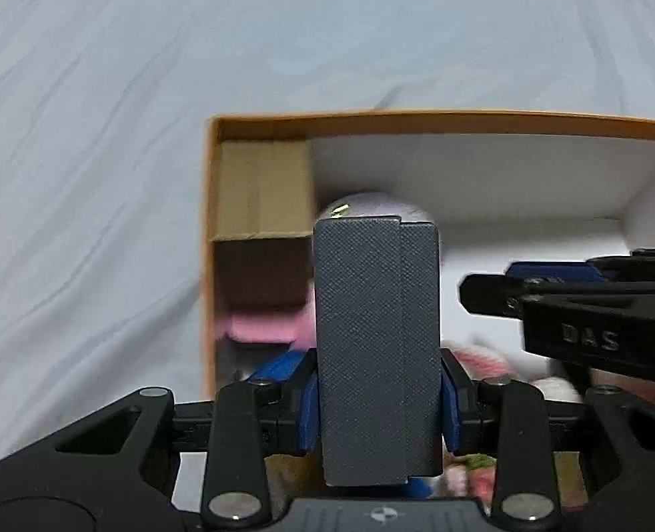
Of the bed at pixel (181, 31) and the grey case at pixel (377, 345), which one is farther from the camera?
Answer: I think the bed.
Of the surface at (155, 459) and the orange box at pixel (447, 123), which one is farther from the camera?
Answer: I think the orange box at pixel (447, 123).
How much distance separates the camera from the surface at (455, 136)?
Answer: 234 mm from the camera.
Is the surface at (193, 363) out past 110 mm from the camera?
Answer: yes
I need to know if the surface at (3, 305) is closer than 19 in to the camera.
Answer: yes
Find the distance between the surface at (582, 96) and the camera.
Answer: 382 mm.
